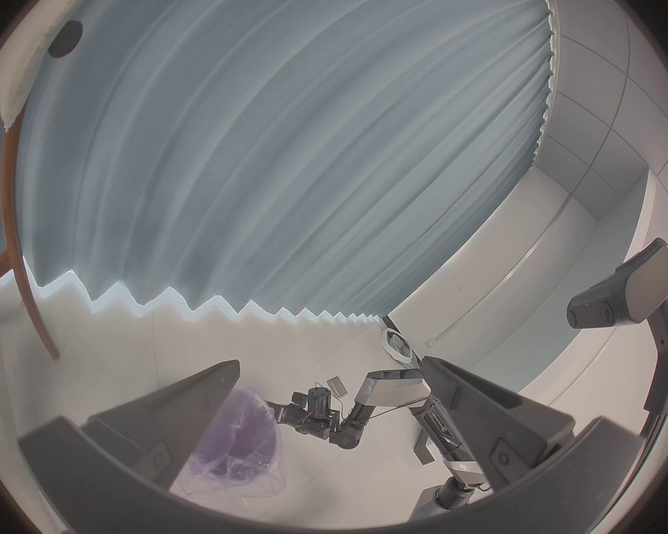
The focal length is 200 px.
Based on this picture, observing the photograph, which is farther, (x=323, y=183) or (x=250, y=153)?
(x=323, y=183)

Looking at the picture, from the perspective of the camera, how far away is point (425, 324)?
2034 mm

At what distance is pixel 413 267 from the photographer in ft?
5.098

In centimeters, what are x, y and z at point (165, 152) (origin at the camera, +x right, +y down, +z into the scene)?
(-39.0, -26.9, 31.9)

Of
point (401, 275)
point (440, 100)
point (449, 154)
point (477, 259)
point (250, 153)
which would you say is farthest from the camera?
point (477, 259)

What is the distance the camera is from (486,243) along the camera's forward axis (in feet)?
5.860

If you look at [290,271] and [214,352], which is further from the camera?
[290,271]

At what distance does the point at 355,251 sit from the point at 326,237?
21.3 centimetres

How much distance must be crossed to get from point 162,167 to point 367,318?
6.505 feet

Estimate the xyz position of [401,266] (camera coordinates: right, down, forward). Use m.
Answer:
(0.481, -0.002, 1.350)

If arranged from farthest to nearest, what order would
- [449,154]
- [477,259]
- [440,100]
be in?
[477,259] → [449,154] → [440,100]

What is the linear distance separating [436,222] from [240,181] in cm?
111.8

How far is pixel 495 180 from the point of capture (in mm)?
1196

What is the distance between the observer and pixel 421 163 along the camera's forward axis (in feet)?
2.348

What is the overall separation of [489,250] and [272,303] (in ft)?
7.103

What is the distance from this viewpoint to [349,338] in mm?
1433

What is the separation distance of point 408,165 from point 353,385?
118.4 centimetres

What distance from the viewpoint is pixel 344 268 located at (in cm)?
102.1

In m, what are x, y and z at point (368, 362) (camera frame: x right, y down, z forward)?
(0.262, 0.717, 1.379)

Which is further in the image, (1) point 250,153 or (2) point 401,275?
(2) point 401,275

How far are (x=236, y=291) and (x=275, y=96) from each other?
2.381ft

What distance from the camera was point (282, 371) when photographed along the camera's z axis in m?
0.799

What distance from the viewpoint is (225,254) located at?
56.3 centimetres
